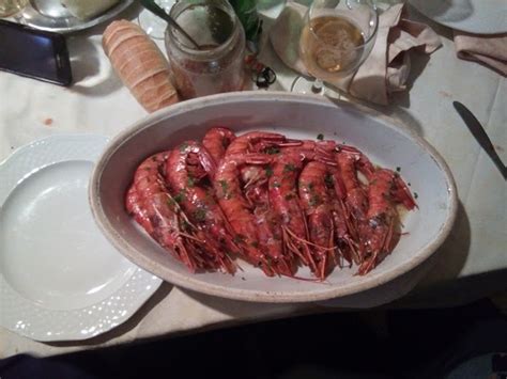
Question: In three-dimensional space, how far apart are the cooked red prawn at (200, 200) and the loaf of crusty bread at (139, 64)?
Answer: That's roughly 184 mm.

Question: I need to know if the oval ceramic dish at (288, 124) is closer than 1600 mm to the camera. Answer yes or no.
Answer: Yes.

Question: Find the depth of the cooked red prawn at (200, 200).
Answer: It's about 847 mm away.

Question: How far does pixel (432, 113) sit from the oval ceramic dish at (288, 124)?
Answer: Somewhere around 182 mm.

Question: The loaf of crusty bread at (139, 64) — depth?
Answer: Around 904 mm.

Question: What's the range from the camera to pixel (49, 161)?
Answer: It's roughly 880 mm from the lens.

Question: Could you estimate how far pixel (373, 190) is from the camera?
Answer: Pixel (373, 190) sits about 862 mm away.

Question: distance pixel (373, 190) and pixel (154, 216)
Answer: approx 245 mm

